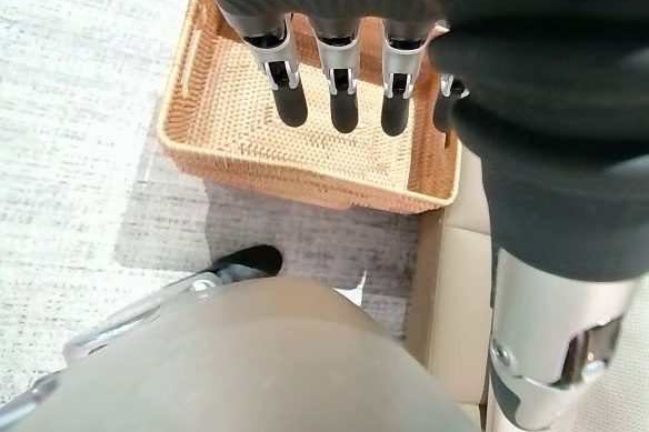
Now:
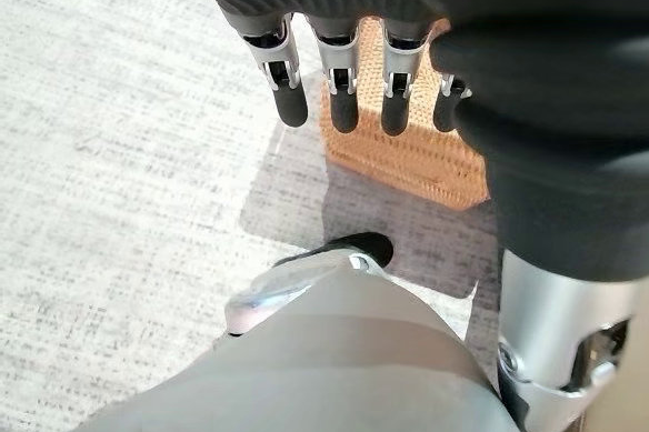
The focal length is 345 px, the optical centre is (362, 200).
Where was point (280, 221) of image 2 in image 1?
[160, 249]
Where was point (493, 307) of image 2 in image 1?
[381, 291]
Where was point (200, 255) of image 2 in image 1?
[77, 299]
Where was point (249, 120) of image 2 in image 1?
[110, 149]
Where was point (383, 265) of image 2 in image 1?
[275, 274]
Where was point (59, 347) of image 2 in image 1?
out of view
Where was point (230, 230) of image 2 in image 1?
[106, 267]
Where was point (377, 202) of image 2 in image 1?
[263, 214]
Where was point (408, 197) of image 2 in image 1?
[292, 204]
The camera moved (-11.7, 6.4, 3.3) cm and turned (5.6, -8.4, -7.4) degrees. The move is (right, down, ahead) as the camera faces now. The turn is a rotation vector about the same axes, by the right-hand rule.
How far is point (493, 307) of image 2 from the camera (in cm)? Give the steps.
Match in image 1: (381, 291)
Lens distortion: small
Without the rotation = (381, 291) rotated by (-5.6, 8.4, 7.4) degrees = (419, 335)
Disparity in x = 419 − 493 = -74 px
Pixels from centre = 419 − 362 = 57 px
Depth = (focal length × move right − pixels from centre × move ahead) ÷ disparity = (345 × (-11.7) − 57 × 3.3) ÷ (-74) = (-4036.5 − 188.1) ÷ (-74) = -4224.6 ÷ (-74) = 57.1 cm
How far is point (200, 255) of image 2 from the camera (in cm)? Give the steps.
Match in image 1: (77, 299)
Lens distortion: small
Without the rotation = (77, 299) rotated by (-5.6, 8.4, 7.4) degrees = (136, 292)
Disparity in x = 136 − 200 = -64 px
Pixels from centre = 136 − 362 = -226 px
Depth = (focal length × move right − pixels from centre × move ahead) ÷ disparity = (345 × (-11.7) − (-226) × 3.3) ÷ (-64) = (-4036.5 − (-745.8)) ÷ (-64) = -3290.7 ÷ (-64) = 51.4 cm
